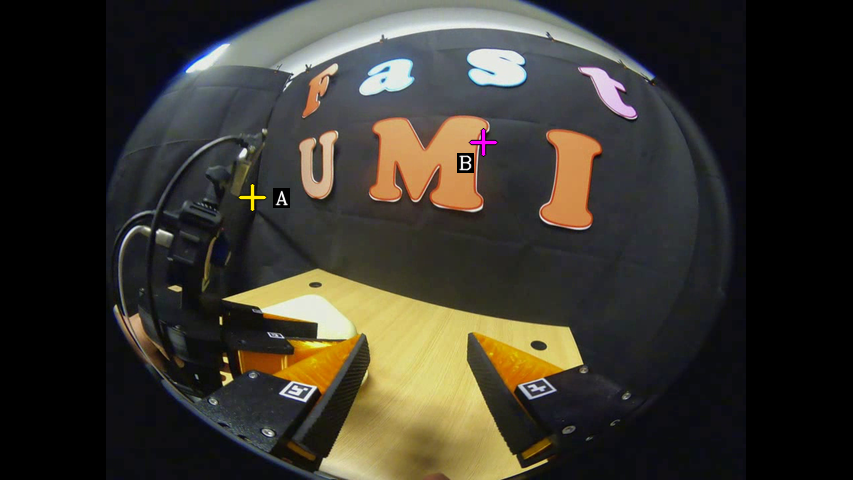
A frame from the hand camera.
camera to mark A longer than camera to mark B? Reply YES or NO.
YES
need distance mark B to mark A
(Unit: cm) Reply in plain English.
roughly 104.5 cm
